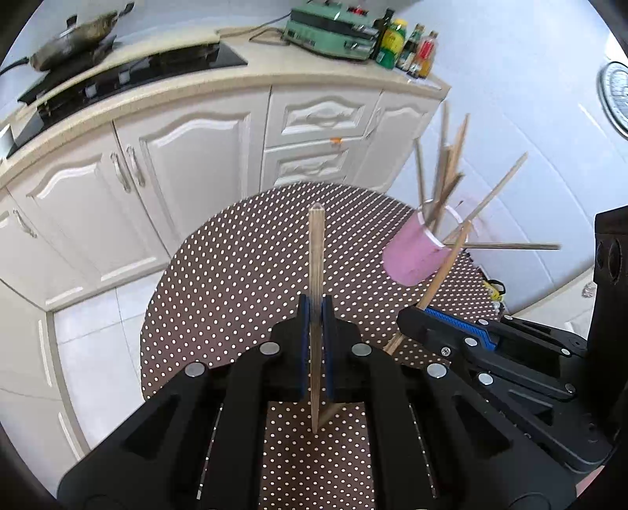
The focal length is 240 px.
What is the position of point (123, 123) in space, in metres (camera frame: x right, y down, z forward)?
(-0.430, -0.265, 0.366)

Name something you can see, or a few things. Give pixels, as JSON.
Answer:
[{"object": "wooden chopstick", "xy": [316, 255]}]

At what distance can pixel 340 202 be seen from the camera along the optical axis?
39.9cm

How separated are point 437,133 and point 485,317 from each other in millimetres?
935

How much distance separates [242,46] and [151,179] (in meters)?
0.53

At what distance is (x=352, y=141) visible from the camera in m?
0.86

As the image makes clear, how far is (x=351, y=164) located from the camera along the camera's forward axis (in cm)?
98.6

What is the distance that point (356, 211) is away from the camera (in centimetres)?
39.8

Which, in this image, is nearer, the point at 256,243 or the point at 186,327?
the point at 186,327

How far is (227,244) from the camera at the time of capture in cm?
31.2

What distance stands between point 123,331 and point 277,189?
0.94m

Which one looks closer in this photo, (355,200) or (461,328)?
(461,328)

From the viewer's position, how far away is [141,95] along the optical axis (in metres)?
0.35

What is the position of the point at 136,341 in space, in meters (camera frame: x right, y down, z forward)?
(-0.730, 0.409, 0.730)

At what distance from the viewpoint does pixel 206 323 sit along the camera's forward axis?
0.25 m

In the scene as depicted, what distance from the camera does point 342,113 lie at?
0.71m

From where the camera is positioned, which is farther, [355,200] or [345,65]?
[345,65]

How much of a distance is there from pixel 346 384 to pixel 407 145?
1.21 meters
